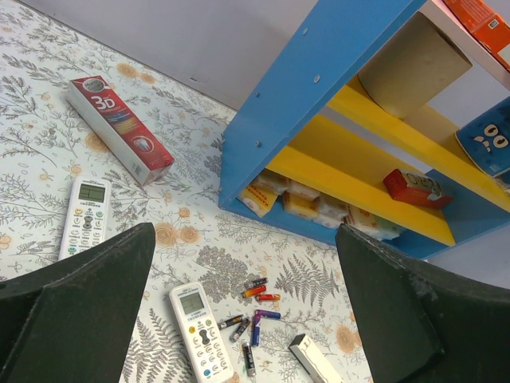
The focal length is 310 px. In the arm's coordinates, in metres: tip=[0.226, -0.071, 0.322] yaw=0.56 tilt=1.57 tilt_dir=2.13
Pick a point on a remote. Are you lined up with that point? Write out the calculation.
Remote: at (204, 343)
Where the gripper would land if lowered vertically: (98, 354)
Error right in the image ≈ 0.116 m
Error up in the image ≈ 0.023 m
Image right, in the arm's axes = (cos(yaw), sin(yaw)) = (cos(0.56), sin(0.56)) = (0.847, 0.531)
Image up, in the arm's axes = (-sin(yaw), cos(yaw)) = (-0.531, 0.847)
Move = error right × image right + error up × image up = 0.116 × (0.847, 0.531) + 0.023 × (-0.531, 0.847) = (0.086, 0.081) m
Goal = tip + move = (0.226, -0.071) + (0.086, 0.081) = (0.312, 0.010) m
Distance to move = √(0.086² + 0.081²) = 0.118 m
Lined up (within 0.02 m)? 0.118 ≥ 0.02, so no
